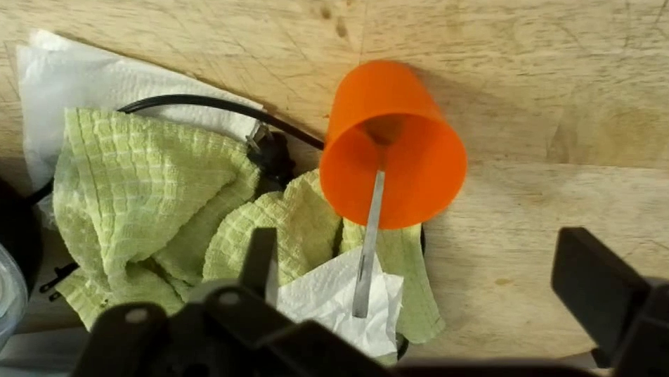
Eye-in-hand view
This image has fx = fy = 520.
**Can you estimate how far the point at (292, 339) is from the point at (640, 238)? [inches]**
15.7 inches.

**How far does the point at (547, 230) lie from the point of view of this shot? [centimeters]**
40.0 centimeters.

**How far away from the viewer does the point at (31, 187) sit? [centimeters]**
36.5 centimeters.

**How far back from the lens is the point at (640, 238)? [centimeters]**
40.8 centimeters.

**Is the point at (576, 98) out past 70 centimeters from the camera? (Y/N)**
N.

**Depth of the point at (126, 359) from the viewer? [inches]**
3.7 inches.

